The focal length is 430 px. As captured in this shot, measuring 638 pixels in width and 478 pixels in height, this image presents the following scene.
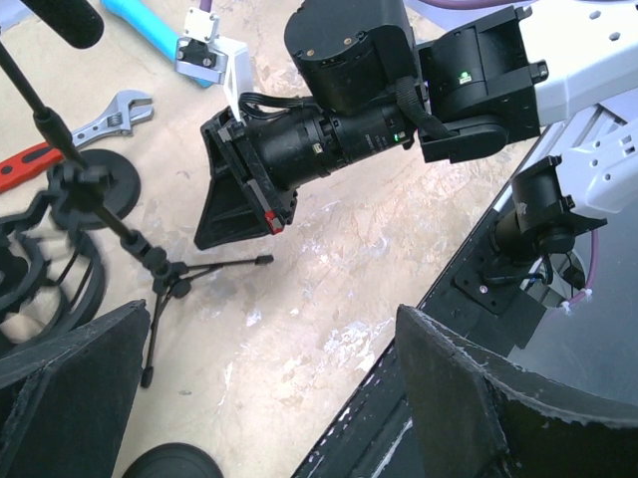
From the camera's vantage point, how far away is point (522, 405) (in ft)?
0.230

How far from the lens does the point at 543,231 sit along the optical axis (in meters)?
0.455

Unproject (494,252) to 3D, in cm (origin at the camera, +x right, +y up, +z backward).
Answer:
(22.0, -1.7, -54.8)

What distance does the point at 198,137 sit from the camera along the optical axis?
57.5 cm

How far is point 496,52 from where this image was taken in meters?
0.282

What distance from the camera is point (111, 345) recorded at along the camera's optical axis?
0.360 feet

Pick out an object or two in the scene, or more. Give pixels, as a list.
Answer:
- microphone [72,15]

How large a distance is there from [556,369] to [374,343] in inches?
8.52

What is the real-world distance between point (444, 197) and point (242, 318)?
312 mm

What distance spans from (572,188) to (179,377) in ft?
1.447

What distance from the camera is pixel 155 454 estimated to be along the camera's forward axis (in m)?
0.420

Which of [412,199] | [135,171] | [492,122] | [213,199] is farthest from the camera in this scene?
[412,199]

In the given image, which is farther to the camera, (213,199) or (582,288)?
(582,288)

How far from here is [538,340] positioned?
20.53 inches

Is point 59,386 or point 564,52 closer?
point 59,386

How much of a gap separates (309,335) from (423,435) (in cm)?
38.4

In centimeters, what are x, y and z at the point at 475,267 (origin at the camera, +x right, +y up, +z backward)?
(19.3, -3.5, -54.1)

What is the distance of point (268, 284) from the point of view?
51.1cm
